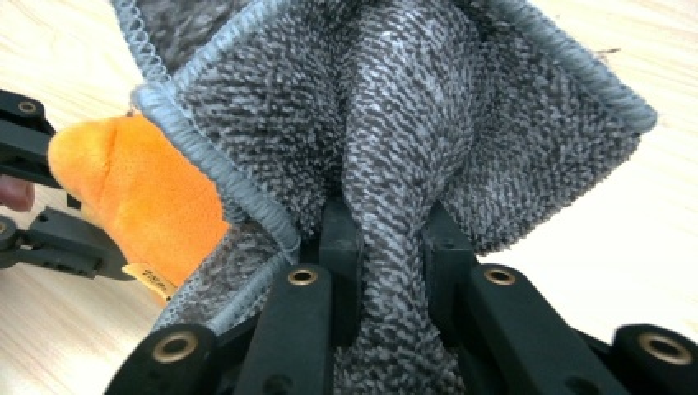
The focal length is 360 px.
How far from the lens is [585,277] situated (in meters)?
0.187

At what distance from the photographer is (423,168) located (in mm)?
84

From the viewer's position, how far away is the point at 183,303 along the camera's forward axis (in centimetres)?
9.0

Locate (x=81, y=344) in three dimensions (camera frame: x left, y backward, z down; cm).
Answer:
(13.9, -18.5, 7.7)

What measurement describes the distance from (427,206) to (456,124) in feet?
0.074

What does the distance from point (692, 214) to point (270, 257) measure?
0.783 ft

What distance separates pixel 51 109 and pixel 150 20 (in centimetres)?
25.7

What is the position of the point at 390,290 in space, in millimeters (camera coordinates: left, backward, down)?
(-9, -75, 20)

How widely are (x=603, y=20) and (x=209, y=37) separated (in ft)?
1.047

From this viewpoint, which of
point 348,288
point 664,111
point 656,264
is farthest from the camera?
point 664,111

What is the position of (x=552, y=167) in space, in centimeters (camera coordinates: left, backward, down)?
(-5.0, -8.7, -0.7)

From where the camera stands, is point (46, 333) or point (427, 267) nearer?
point (427, 267)

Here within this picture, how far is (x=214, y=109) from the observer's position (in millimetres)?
77

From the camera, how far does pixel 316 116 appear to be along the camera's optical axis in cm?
8.8

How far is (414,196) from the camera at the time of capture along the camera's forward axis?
0.082 metres

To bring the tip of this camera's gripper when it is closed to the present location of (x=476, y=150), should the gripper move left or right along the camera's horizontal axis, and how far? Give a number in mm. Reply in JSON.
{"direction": "right", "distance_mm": 25}

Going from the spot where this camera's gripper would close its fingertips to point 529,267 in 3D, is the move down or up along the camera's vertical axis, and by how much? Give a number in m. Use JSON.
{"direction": "down", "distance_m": 0.031}

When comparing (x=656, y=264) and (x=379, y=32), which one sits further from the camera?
(x=656, y=264)

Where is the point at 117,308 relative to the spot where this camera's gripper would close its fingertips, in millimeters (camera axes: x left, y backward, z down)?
(134, -80, 54)

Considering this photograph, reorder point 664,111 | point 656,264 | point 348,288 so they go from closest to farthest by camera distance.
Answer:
point 348,288 → point 656,264 → point 664,111

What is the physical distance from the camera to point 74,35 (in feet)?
0.990

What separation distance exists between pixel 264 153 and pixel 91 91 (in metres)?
0.266

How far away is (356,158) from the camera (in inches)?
3.24

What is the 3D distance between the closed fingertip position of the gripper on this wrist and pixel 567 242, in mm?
141

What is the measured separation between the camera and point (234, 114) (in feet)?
0.258

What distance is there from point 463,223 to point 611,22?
286mm

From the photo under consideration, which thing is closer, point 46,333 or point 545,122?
point 545,122
